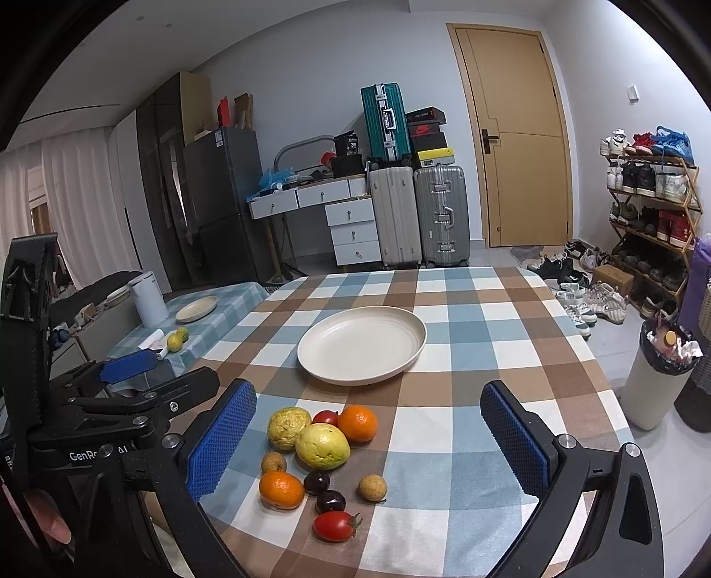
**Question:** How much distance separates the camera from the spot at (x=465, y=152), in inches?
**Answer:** 77.0 in

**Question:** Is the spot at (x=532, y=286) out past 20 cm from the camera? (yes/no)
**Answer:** yes

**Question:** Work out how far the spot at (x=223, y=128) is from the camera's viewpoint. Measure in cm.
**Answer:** 161.7 cm

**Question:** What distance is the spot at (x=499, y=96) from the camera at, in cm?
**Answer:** 163.3 cm

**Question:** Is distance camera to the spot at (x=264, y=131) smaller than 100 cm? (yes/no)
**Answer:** no

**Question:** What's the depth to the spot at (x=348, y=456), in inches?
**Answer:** 9.4 in

